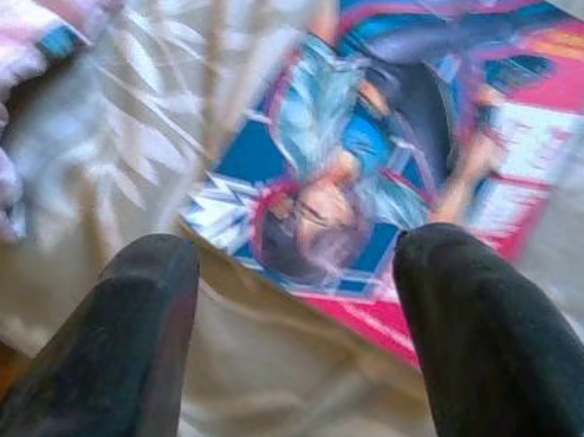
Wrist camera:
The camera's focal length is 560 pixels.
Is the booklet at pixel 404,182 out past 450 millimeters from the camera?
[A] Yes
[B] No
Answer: B
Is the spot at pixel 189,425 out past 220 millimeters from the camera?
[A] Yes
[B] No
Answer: A
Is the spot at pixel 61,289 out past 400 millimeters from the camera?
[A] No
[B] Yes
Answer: A
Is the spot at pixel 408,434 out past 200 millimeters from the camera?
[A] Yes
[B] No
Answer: A
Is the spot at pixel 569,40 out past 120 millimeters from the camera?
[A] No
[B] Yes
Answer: B
